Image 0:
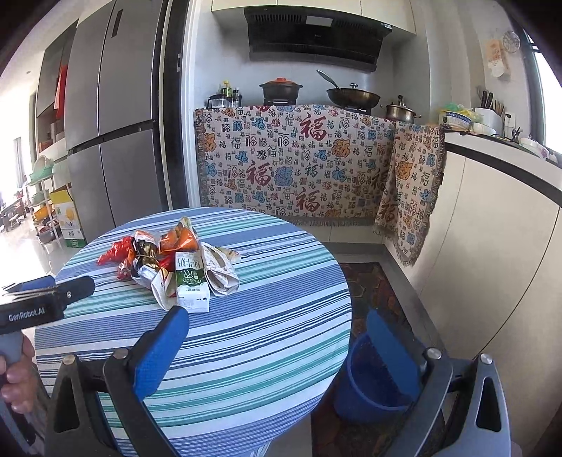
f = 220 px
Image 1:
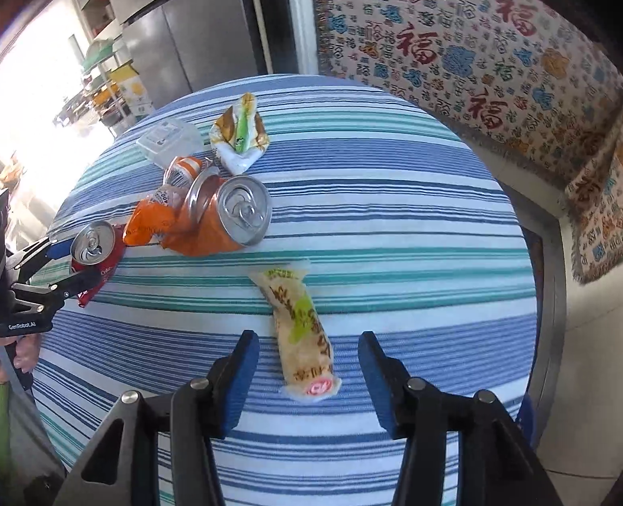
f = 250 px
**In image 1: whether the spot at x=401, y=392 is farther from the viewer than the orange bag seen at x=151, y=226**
No

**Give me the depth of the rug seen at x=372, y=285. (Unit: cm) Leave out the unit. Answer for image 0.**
103.3

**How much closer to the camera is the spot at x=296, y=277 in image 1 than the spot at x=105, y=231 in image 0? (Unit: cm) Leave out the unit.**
94.6

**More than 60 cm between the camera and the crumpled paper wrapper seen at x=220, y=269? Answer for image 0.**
No

